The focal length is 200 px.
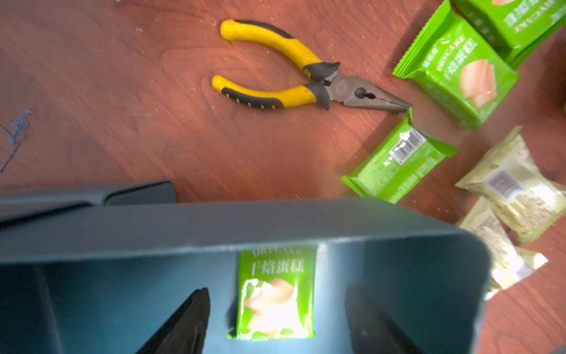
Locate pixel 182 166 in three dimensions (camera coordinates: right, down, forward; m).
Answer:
(-0.093, -0.011, 0.188)

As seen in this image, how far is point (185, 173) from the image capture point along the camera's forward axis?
0.189m

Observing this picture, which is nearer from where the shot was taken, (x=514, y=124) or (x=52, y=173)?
(x=514, y=124)

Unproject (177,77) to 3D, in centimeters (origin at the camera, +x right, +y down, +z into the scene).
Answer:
(-9.0, -8.5, 17.5)

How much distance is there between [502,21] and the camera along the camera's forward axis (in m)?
0.143

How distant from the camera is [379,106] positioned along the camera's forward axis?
160 mm

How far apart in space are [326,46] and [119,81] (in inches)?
7.28

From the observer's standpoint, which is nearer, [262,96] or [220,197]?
[262,96]

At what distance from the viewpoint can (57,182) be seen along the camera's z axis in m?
0.203

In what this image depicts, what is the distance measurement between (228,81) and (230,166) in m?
0.068

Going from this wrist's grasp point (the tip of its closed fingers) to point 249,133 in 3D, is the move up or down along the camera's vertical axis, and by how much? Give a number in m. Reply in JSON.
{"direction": "up", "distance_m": 0.089}

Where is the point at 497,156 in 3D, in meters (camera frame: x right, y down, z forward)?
(0.166, -0.017, 0.150)

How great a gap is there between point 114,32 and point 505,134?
34.0 cm

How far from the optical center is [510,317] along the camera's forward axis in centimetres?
18.7

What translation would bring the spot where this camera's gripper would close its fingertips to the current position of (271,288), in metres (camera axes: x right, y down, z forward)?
(-0.006, 0.021, 0.043)

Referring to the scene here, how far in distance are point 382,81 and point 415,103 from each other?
32 millimetres

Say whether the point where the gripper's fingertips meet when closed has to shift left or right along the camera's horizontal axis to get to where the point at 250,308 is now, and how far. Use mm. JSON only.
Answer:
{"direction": "left", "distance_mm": 21}

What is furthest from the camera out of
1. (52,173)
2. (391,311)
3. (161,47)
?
(52,173)

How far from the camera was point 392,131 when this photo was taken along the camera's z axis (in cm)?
16.5

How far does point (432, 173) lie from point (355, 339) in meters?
0.147

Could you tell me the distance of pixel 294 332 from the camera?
143mm

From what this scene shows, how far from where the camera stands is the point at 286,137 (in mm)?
175

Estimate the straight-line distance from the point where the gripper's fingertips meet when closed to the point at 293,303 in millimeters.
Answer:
56

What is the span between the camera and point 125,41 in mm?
174

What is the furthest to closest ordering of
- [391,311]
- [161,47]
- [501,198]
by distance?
[161,47]
[501,198]
[391,311]

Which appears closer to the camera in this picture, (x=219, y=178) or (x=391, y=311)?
(x=391, y=311)

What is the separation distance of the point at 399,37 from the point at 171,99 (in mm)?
196
